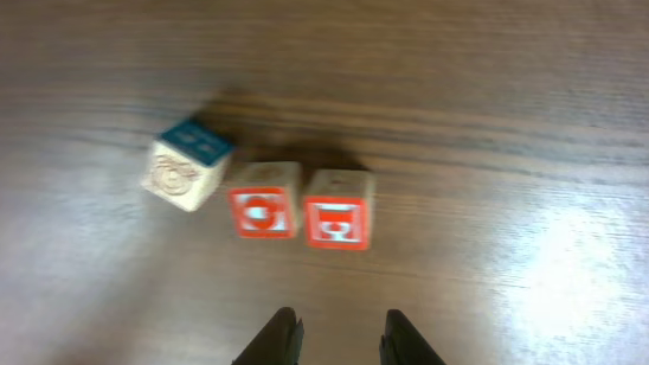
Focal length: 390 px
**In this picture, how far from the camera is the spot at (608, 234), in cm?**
It's about 19.3cm away.

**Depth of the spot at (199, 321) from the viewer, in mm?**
The spot at (199, 321) sits about 289mm away.

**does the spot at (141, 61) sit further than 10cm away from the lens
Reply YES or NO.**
YES

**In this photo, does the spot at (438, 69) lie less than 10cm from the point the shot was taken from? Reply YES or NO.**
NO

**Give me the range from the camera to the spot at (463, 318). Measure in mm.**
238mm from the camera.

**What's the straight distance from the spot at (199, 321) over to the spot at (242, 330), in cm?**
Around 3.4cm, point to point.

